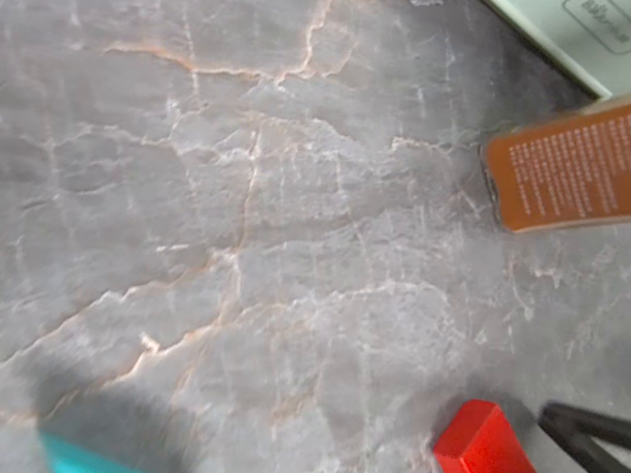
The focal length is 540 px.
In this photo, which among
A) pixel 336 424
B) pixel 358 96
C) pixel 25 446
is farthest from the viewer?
pixel 358 96

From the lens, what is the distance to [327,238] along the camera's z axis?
0.21 m

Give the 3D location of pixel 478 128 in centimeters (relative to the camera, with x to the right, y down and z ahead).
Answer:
(6.8, -4.5, 27.1)

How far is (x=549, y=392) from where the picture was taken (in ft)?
0.94

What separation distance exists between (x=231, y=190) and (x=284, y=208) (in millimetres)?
23

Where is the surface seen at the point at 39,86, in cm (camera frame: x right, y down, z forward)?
(-8.5, -4.4, 15.1)

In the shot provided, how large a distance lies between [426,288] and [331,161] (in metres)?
0.07

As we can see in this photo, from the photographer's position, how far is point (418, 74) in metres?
0.25

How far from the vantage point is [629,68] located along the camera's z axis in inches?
10.88

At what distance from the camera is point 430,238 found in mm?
248

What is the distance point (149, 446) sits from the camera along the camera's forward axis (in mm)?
165

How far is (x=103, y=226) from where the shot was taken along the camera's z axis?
6.33 inches

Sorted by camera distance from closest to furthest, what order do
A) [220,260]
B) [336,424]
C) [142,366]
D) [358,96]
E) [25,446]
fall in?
1. [25,446]
2. [142,366]
3. [220,260]
4. [336,424]
5. [358,96]

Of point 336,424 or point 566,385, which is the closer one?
point 336,424

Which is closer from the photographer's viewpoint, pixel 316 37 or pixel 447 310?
pixel 316 37

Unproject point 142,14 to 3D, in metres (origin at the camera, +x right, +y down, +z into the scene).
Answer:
(-0.059, -0.071, 0.175)

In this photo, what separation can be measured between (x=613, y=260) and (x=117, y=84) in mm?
268

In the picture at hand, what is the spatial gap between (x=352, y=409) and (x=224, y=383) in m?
0.06

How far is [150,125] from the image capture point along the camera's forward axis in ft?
0.57

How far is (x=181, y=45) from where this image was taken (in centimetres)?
18.3

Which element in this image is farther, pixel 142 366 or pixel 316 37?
pixel 316 37

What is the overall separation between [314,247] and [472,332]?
0.289 feet

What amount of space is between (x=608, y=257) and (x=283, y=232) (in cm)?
19.6
